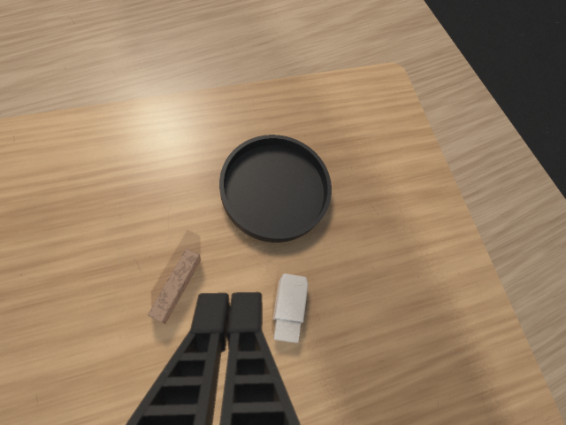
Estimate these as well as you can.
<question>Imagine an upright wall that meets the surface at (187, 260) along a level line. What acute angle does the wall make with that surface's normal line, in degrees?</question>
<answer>0</answer>
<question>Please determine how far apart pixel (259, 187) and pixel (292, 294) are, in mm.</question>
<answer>115</answer>
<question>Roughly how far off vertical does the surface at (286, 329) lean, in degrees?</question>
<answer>90</answer>
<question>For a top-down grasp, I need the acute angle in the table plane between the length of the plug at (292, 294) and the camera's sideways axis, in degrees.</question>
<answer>82</answer>
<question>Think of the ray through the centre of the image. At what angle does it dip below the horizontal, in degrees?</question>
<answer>68</answer>
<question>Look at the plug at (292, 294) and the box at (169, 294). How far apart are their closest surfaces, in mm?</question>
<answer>77</answer>
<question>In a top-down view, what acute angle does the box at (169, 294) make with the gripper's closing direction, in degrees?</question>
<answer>64</answer>
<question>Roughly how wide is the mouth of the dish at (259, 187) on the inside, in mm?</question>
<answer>105</answer>
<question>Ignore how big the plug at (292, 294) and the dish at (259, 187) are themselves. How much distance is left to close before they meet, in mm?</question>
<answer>33</answer>
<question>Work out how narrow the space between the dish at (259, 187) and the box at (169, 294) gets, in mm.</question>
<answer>47</answer>
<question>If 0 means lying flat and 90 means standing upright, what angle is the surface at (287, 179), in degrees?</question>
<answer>0</answer>
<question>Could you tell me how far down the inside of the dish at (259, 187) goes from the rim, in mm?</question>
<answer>14</answer>
